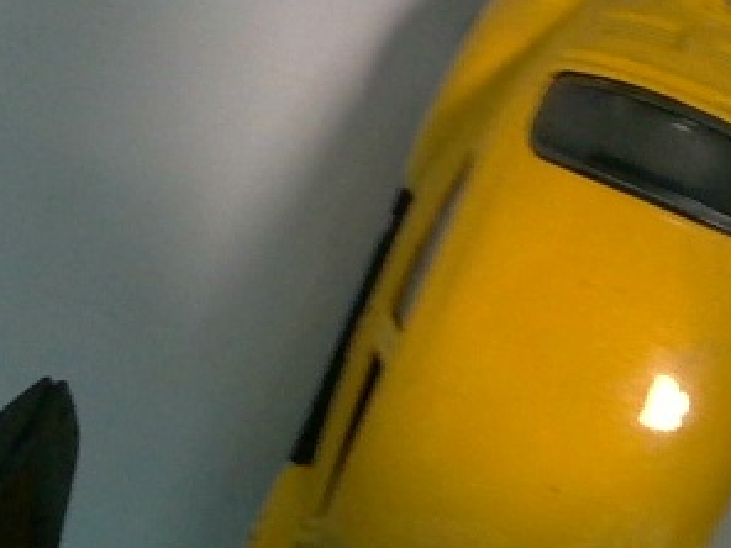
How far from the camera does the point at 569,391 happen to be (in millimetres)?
89

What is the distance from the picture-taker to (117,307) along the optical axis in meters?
0.134

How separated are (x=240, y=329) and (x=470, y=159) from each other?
0.163ft

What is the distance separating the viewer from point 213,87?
127 millimetres

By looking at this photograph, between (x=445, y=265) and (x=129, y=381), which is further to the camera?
(x=129, y=381)

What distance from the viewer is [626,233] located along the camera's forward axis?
0.290 ft

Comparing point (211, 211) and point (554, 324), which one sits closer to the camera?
point (554, 324)

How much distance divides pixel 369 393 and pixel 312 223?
34mm

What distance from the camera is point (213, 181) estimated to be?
13.0cm

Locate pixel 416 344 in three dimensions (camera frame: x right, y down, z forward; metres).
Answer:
(0.005, 0.006, 0.091)

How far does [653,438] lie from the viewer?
89 mm

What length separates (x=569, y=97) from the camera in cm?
9.2

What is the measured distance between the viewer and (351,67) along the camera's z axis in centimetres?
12.4

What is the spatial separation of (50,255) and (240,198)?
0.028 metres

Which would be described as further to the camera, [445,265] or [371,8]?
[371,8]

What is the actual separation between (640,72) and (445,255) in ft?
0.083

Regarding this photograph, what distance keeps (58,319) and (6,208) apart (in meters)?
0.017

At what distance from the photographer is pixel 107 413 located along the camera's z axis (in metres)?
0.138

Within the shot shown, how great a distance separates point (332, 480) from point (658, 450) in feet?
0.103

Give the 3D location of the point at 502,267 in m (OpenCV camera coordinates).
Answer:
(0.012, -0.001, 0.090)

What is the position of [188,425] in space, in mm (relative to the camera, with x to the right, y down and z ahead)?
(-24, 20, 136)
